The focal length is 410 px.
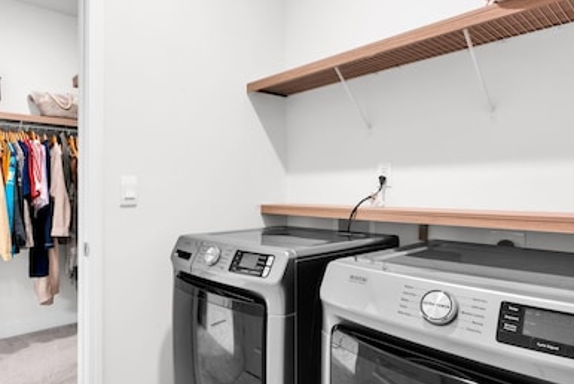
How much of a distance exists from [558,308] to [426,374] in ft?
0.96

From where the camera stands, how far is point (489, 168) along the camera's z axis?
1.68m

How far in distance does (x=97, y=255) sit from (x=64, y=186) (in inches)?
61.5

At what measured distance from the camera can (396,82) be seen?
6.37 ft

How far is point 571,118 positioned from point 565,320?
0.97 metres

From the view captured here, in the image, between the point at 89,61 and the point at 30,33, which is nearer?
the point at 89,61

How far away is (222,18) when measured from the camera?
2.08 metres

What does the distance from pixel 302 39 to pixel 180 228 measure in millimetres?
1255

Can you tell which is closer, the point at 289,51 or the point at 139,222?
the point at 139,222

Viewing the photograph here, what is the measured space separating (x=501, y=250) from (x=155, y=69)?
5.10 feet

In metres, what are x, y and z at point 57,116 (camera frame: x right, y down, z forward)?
(-1.82, -0.59, 3.09)

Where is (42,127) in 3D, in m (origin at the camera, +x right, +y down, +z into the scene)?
(-1.93, -0.51, 3.07)

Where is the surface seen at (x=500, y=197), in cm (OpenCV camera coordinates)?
(80, 2, 165)

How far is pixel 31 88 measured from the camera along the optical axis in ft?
10.4

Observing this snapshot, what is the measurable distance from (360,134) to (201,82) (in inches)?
32.5

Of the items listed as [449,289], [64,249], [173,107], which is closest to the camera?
[449,289]

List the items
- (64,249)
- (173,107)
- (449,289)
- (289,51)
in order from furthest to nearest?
(64,249)
(289,51)
(173,107)
(449,289)

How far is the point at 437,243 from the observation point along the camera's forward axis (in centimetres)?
163

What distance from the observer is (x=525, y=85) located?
62.7 inches

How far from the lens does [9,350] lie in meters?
2.79

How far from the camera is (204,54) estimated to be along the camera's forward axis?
200cm

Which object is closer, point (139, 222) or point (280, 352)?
point (280, 352)

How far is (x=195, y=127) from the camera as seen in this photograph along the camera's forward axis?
6.45 ft
